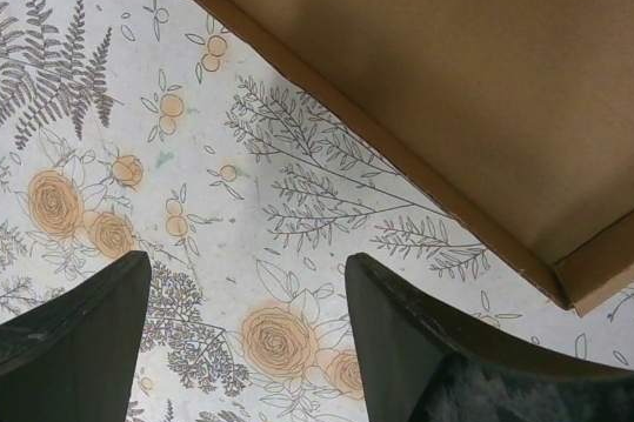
Question: You're trying to reach the box at pixel (516,41). Move left or right?
Answer: right

Question: What advance is still needed to bring the fingertips level with the box at pixel (516,41) (cm)?
Answer: around 8.2 cm

